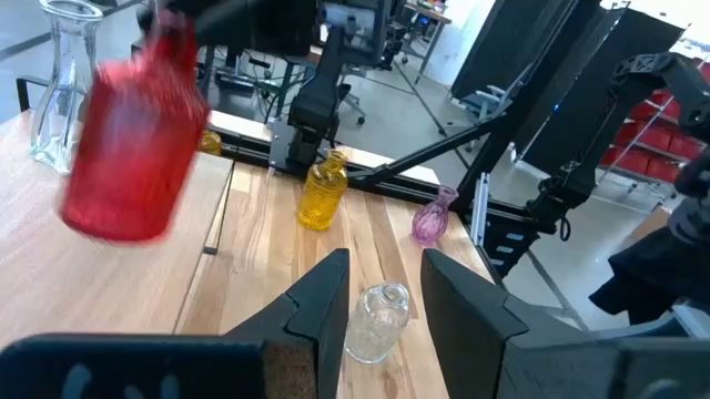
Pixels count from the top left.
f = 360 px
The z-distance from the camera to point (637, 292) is 1.060 m.
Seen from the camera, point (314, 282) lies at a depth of 0.080 m.
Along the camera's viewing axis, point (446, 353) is 0.085 m out.
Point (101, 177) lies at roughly 0.184 m from the camera.
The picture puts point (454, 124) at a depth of 4.296 m.
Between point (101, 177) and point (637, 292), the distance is 1.334 m.
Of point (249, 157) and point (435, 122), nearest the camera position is point (249, 157).
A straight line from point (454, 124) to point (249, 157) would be 3.961 m long.
